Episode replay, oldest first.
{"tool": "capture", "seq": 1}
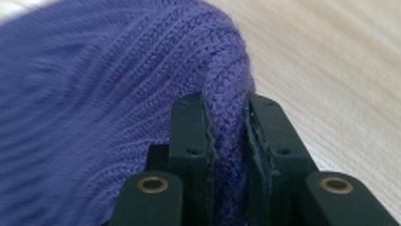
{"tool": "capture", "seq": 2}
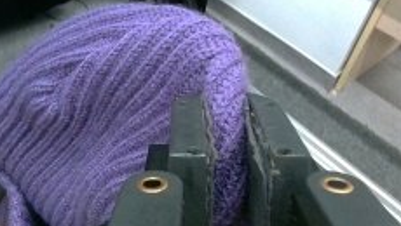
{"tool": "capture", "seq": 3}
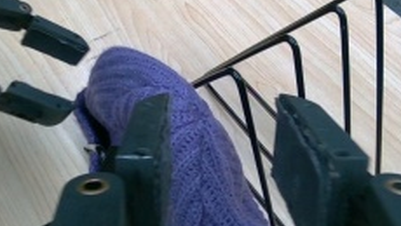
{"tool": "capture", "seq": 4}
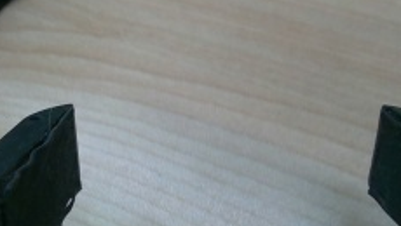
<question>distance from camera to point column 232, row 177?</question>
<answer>I'd estimate 13.3 centimeters.</answer>
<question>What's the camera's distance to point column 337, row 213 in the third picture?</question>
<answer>Estimated at 7.6 centimeters.</answer>
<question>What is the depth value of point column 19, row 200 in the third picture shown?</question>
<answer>Roughly 30.5 centimeters.</answer>
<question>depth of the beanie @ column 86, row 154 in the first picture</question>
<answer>Roughly 15.7 centimeters from the viewpoint.</answer>
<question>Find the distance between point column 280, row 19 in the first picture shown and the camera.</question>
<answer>About 17.8 centimeters from the camera.</answer>
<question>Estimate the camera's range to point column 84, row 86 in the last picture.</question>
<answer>Close to 16.2 centimeters.</answer>
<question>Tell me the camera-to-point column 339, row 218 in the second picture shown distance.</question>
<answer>It's roughly 6.2 centimeters from the lens.</answer>
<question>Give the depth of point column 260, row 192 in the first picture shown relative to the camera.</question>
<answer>8.3 centimeters or so.</answer>
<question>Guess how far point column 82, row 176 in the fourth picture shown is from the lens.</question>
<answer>Roughly 14.2 centimeters from the viewpoint.</answer>
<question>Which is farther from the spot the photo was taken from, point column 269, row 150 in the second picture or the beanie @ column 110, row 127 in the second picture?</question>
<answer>That would be the beanie @ column 110, row 127 in the second picture.</answer>
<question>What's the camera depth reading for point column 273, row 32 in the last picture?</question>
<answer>Somewhere near 16.2 centimeters.</answer>
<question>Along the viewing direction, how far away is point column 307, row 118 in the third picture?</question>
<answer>Approximately 8.9 centimeters.</answer>
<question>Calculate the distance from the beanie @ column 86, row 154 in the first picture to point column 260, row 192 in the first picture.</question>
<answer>The distance is about 9.6 centimeters.</answer>
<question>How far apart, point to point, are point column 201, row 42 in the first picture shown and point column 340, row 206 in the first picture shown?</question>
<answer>approx 7.7 centimeters</answer>
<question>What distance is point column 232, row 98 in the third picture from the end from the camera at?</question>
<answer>Maybe 10.9 centimeters.</answer>
